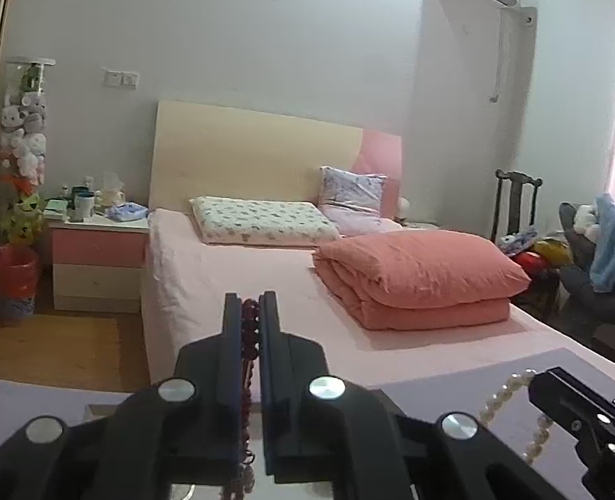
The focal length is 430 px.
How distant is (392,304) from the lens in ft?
4.321

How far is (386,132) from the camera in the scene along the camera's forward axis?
2.572 metres

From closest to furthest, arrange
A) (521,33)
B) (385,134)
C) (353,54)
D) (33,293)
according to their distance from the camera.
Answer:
(33,293) < (353,54) < (385,134) < (521,33)

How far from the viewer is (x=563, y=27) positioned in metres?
2.428

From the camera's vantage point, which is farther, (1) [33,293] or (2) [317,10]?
(2) [317,10]

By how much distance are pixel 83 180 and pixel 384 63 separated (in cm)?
187.8

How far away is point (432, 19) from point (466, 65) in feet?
1.397

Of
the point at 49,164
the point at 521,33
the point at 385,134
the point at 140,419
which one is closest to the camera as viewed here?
the point at 140,419

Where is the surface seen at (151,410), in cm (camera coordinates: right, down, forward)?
(-2.8, 3.0, 7.2)

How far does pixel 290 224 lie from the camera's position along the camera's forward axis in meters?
1.993

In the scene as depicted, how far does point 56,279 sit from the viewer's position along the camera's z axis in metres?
1.744

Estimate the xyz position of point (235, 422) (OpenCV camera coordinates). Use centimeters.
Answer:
(-1.3, 3.3, 7.6)

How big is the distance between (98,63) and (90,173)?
576 mm

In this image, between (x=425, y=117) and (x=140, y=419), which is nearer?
(x=140, y=419)

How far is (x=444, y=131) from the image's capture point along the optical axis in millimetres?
2756

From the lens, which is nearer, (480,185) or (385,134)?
(385,134)

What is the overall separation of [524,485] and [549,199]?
317.1 cm

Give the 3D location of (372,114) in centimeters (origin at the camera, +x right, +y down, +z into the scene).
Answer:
(41.2, -81.2, 249.4)

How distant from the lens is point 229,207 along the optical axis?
6.641 feet

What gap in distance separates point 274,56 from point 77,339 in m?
1.746

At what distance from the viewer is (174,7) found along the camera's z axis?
6.090 ft

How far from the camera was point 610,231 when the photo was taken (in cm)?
174.0

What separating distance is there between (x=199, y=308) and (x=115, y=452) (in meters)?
1.280
